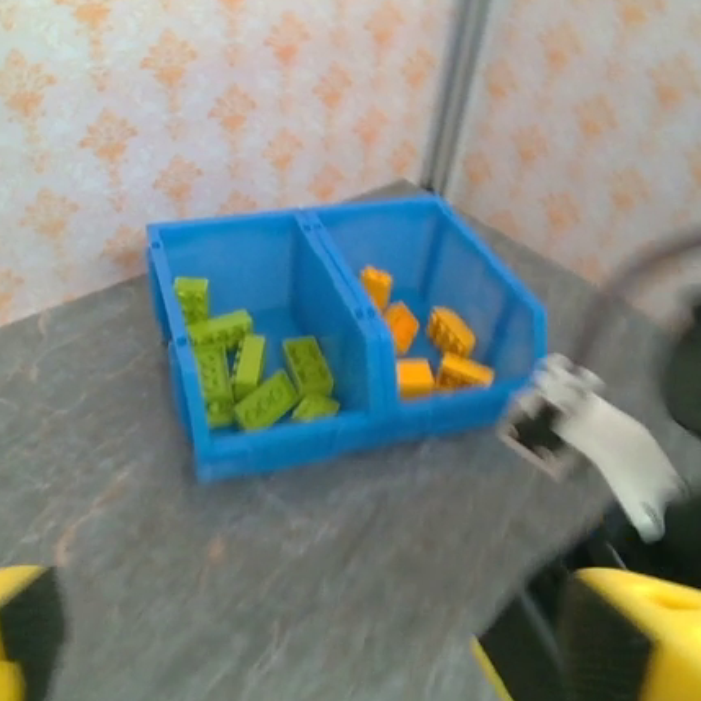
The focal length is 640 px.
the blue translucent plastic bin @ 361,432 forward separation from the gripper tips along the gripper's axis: 368 millimetres
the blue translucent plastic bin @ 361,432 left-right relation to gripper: right
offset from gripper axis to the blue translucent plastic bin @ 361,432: right: 39 millimetres; down: 204 millimetres
